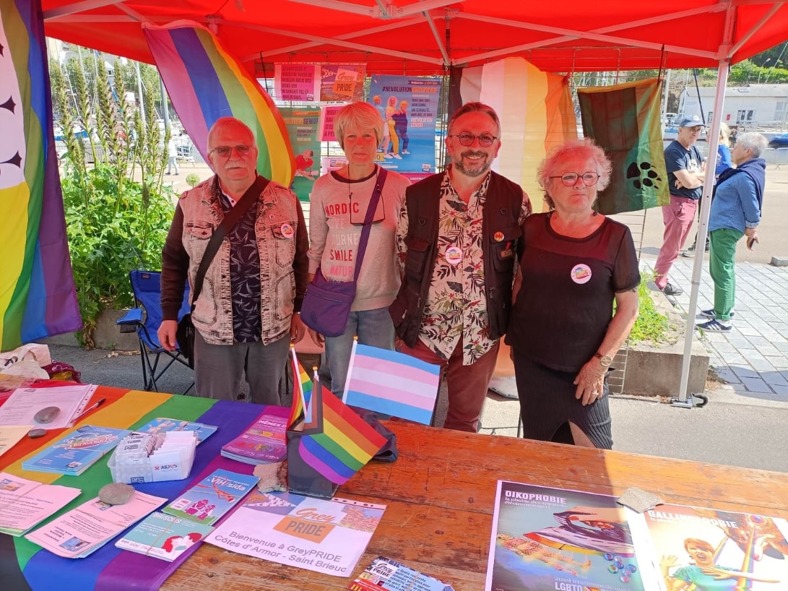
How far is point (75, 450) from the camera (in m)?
1.579
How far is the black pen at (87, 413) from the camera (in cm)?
185.5
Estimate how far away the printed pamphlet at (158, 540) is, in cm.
124.1
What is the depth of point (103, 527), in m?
1.269
